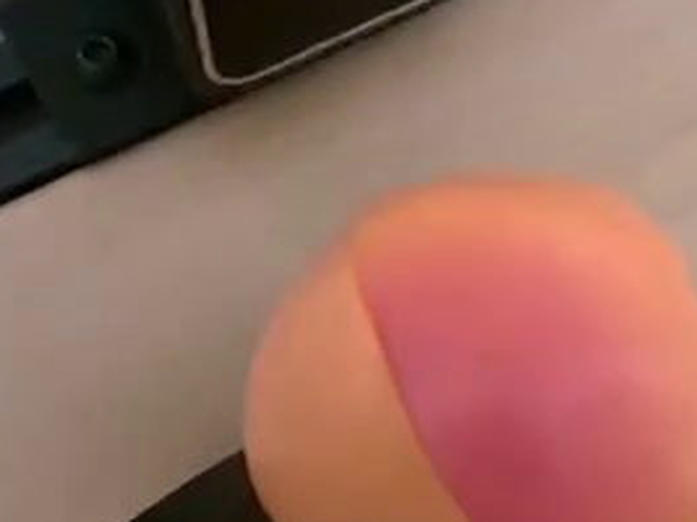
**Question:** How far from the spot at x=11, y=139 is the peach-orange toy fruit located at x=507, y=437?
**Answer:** 3.1 inches.

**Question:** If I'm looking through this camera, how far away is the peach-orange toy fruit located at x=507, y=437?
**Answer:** 2.8 inches.

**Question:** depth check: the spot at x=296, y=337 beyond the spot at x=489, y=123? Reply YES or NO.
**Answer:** NO.

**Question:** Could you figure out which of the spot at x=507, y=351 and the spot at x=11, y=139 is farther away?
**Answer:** The spot at x=11, y=139.

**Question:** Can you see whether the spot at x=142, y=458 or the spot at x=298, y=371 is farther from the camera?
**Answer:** The spot at x=142, y=458.

